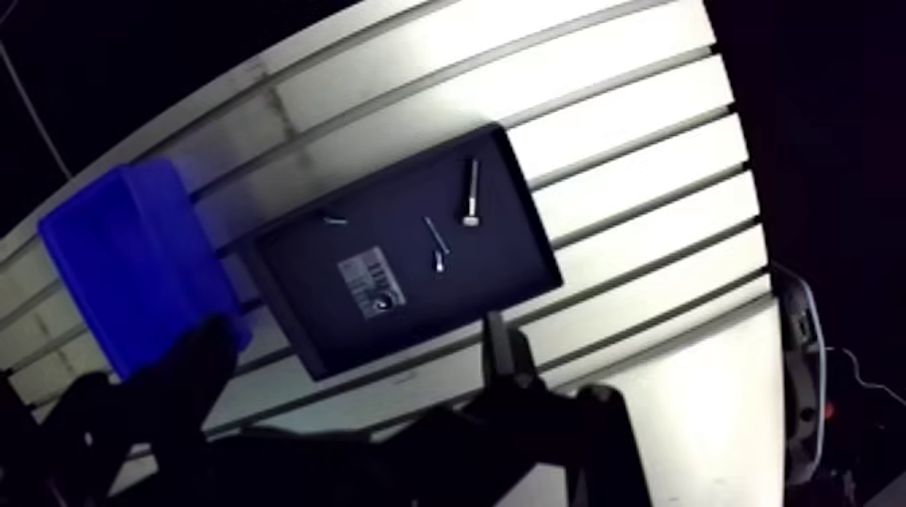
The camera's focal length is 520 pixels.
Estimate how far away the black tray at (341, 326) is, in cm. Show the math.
True size ≈ 20.8 cm
Opposite edges: (272, 308), (533, 202)
Size in the image = sqrt((533 - 272)^2 + (308 - 202)^2) = 282 px
Depth = focal length * true size / size in the image = 520 * 20.8 / 282 = 38.4 cm
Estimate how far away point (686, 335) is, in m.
0.420
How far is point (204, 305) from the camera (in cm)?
34.5
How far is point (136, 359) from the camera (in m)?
0.367
